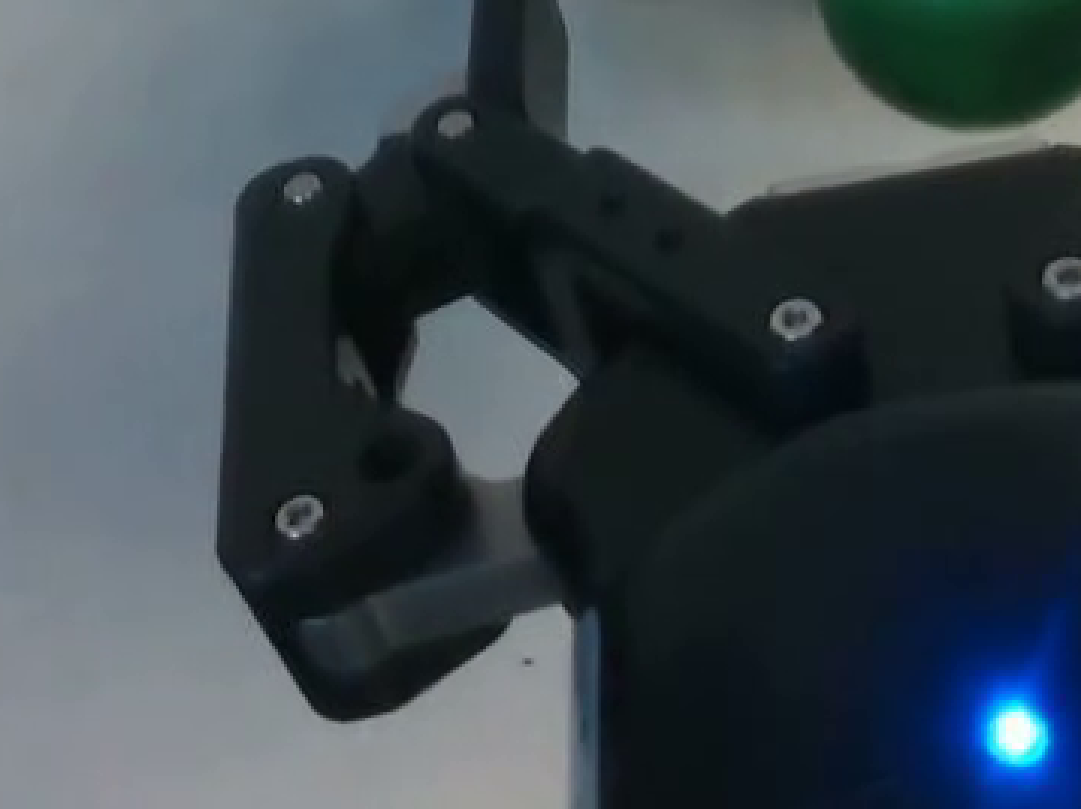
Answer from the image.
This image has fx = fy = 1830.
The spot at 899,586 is 154 millimetres above the table.
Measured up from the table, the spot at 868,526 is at 149 millimetres.
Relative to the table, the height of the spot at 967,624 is 157 millimetres.
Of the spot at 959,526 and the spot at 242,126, the spot at 242,126 is lower.
